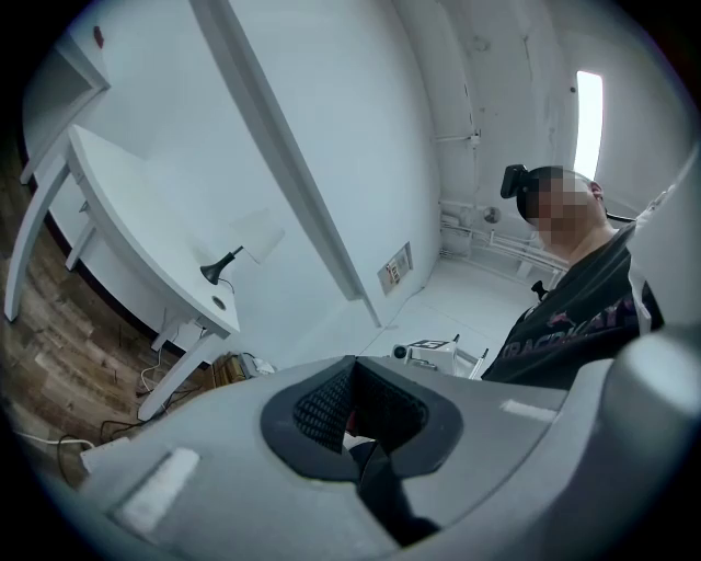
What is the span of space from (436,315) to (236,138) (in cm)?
250.9

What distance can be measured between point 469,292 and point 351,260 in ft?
5.97

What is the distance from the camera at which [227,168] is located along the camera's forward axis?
666 mm

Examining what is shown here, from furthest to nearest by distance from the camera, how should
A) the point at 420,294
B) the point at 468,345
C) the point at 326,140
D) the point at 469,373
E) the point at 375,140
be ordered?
1. the point at 420,294
2. the point at 468,345
3. the point at 469,373
4. the point at 375,140
5. the point at 326,140

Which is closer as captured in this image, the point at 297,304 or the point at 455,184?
the point at 297,304

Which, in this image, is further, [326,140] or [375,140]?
[375,140]

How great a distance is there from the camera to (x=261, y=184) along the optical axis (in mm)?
817

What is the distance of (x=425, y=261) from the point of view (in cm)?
220.6

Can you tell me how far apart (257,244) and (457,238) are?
244.3cm

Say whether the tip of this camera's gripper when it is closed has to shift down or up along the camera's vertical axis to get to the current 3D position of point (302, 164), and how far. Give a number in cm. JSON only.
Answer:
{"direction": "up", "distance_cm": 70.0}

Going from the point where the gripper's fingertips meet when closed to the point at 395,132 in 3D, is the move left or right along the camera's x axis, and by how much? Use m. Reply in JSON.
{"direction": "right", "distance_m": 0.349}

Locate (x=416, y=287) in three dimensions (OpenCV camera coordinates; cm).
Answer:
(91.1, 16.0, 227.8)

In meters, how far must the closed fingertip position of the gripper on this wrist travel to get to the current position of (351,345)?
1.95

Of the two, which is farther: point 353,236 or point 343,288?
point 343,288

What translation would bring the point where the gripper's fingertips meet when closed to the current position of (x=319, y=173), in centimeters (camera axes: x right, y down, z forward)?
(-20.5, -65.9, 76.9)

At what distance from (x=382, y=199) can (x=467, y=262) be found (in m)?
1.83

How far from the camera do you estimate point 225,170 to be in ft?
2.18

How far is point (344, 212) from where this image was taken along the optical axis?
1092mm

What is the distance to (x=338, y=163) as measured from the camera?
0.93m

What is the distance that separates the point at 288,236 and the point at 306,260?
22.5 cm

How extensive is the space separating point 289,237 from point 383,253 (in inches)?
33.77

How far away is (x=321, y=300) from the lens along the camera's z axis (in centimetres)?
143.0

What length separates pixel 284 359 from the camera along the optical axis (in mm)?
1370

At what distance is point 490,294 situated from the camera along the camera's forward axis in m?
1.89

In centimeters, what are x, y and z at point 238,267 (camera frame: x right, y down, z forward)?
(-70.0, -5.2, 90.0)

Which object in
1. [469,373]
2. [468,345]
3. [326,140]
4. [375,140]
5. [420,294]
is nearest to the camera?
[326,140]

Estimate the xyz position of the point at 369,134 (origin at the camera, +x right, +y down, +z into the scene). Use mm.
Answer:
(120, -1017, 971)
